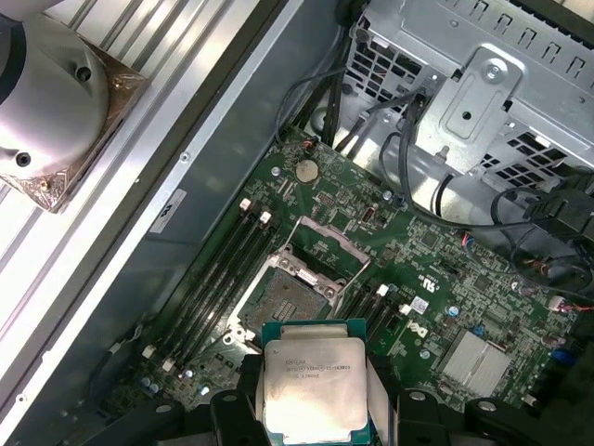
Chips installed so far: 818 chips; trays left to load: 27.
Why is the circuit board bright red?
It isn't red; it's green.
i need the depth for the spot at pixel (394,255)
Roughly 321 millimeters from the viewpoint.
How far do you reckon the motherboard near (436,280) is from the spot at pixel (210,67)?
Estimated: 292 millimeters.
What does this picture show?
A gripper holds a processor chip above a green motherboard inside an open computer case, next to a ribbed metal surface with part of a robot on it.
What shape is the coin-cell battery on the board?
Round, like a disc.
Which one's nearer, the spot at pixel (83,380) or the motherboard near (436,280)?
Pretty sure it's the spot at pixel (83,380).
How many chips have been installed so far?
So far, 818 chips have been installed.
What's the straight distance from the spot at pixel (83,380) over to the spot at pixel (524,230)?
Just about 367 millimeters.
